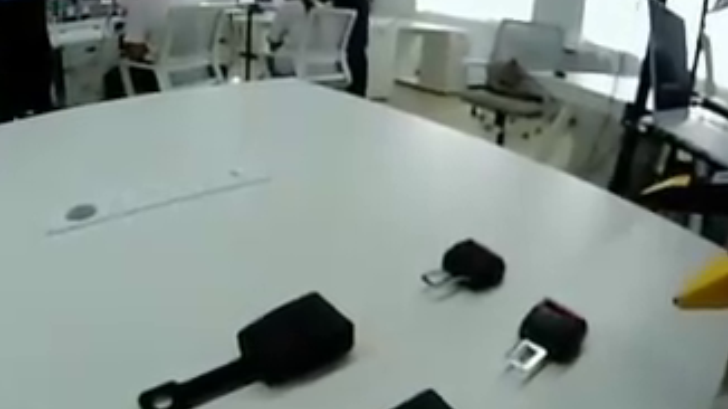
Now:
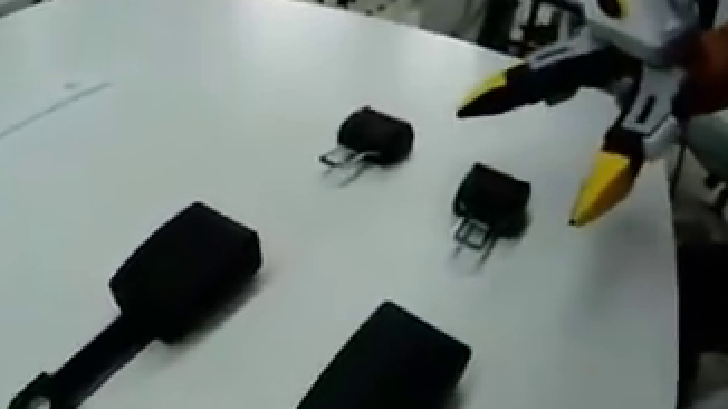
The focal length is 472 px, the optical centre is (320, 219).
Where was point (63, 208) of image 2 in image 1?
[213, 273]
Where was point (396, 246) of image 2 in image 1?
[462, 355]
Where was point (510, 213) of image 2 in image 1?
[564, 343]
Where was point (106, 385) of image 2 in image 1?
[215, 401]
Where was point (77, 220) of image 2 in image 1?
[222, 284]
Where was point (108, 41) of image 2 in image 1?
[272, 138]
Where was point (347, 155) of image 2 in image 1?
[444, 277]
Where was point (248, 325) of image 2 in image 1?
[331, 387]
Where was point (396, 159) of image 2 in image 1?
[485, 286]
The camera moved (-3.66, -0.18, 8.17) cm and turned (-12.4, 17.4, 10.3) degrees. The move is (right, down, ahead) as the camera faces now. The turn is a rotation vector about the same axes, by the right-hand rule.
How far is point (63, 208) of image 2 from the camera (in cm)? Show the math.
Match in image 1: (213, 273)
Lens distortion: too large to triangulate
Depth by eye ≈ 29.4 cm
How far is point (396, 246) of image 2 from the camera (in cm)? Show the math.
Match in image 1: (462, 355)
Lens distortion: too large to triangulate
Depth by eye ≈ 29.1 cm
